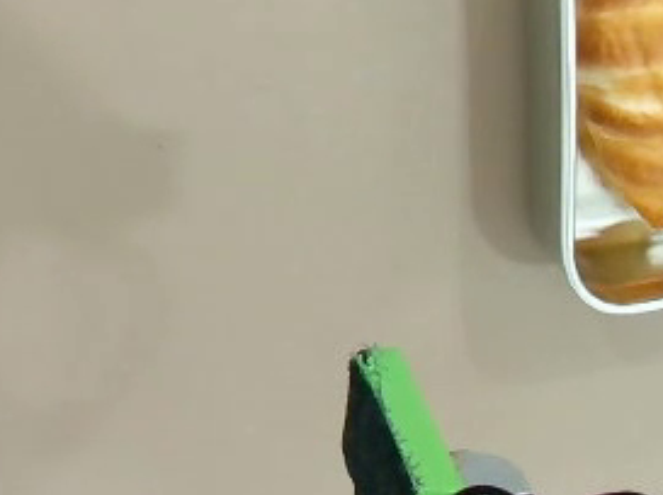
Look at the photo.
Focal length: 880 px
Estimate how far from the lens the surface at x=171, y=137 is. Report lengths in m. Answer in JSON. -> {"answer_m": 0.310}
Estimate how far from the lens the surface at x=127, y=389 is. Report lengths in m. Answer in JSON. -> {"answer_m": 0.337}
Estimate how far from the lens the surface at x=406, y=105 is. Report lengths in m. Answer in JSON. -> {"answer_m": 0.325}
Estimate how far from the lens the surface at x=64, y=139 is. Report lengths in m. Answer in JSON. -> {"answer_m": 0.302}
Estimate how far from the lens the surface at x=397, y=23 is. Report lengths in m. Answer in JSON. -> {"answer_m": 0.315}
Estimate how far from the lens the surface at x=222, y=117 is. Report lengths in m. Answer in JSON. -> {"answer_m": 0.312}
